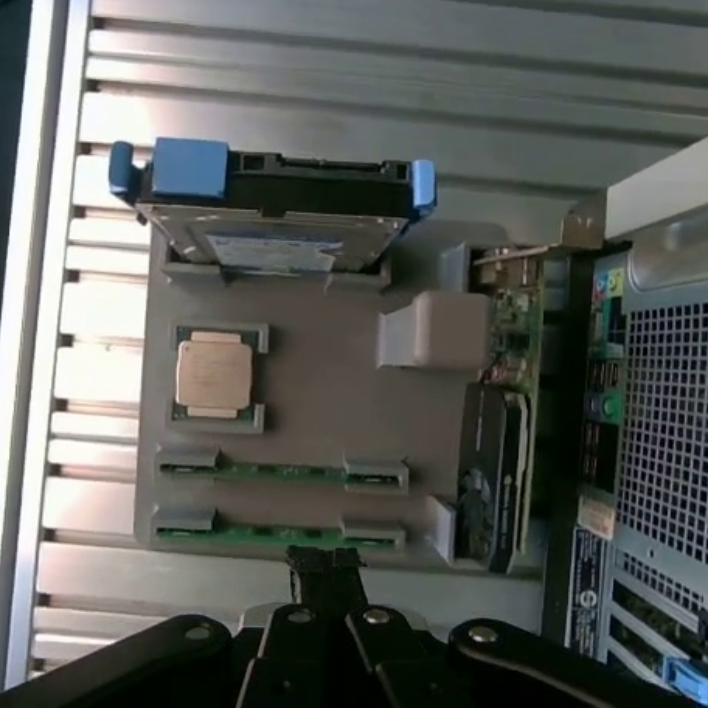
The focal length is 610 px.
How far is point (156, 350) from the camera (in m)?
0.37
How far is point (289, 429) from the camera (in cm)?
36.7
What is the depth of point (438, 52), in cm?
38.6
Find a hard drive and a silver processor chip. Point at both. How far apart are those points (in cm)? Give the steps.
Hard drive: at (270, 219), depth ≈ 22.7 cm
Silver processor chip: at (215, 373), depth ≈ 35.4 cm
Gap across the image ≈ 7.3 cm
Depth gap = 35.4 − 22.7 = 12.7 cm
Distance = √(gap across the image² + depth gap²) = √(7.3² + 12.7²) = 14.6 cm
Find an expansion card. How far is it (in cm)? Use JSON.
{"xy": [497, 429], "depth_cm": 30.2}
